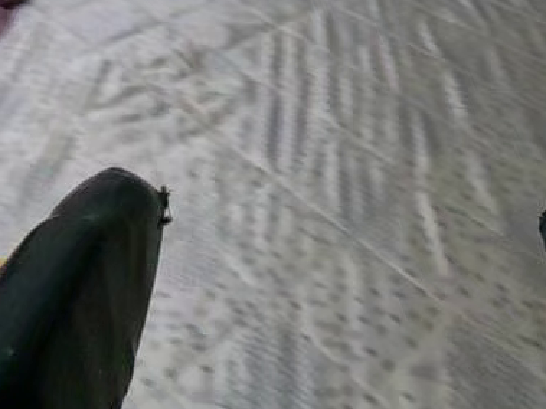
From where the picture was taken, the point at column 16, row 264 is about 7 centimeters away.
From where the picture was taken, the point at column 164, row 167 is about 55 centimeters away.
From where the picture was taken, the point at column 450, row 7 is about 77 centimeters away.
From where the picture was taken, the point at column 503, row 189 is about 55 centimeters away.
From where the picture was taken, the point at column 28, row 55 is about 66 centimeters away.
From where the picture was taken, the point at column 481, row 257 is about 49 centimeters away.
